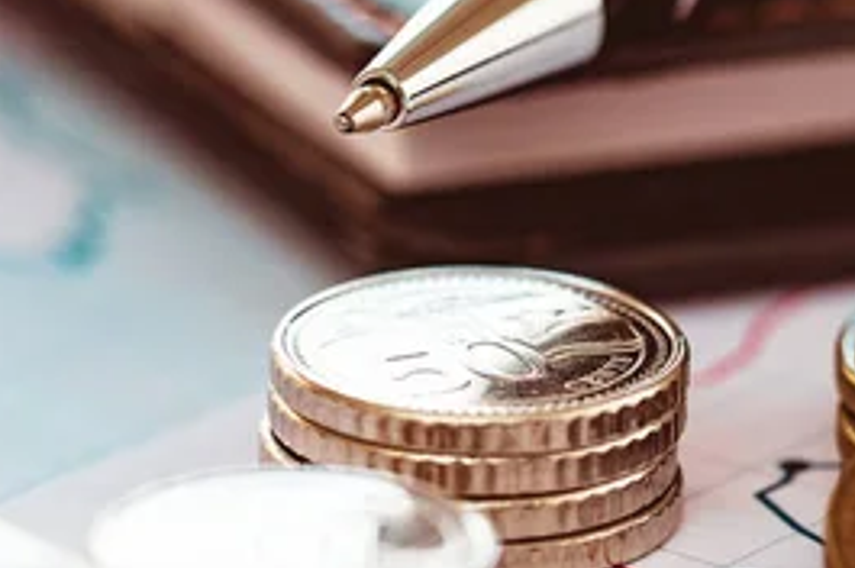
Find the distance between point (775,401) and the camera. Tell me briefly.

Roughly 11.6 inches.

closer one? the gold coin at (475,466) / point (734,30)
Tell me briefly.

Going with the gold coin at (475,466).

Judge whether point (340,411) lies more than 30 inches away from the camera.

nope

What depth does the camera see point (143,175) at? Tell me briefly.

Point (143,175) sits about 13.4 inches away.

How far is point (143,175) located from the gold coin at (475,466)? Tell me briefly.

My estimate is 3.5 inches.

